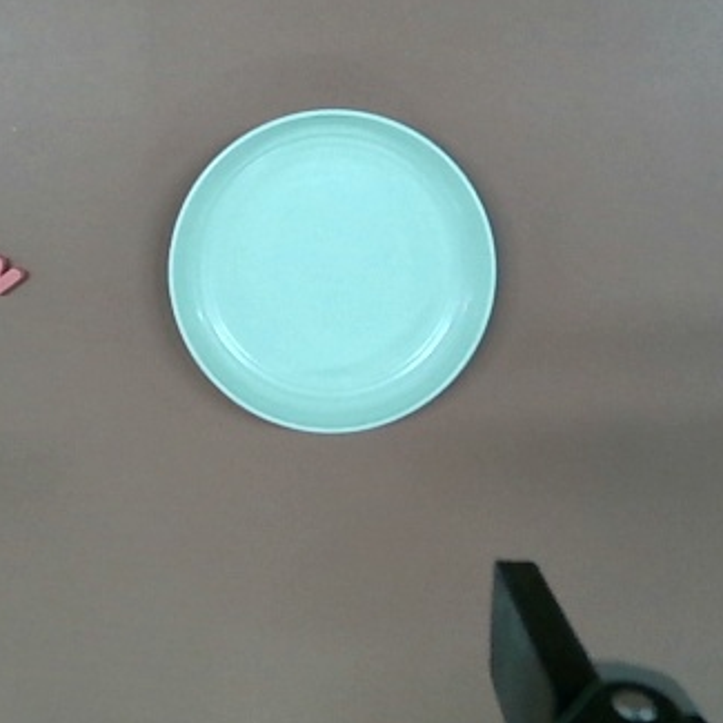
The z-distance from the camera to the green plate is 0.544 metres.
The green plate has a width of 0.200 metres.
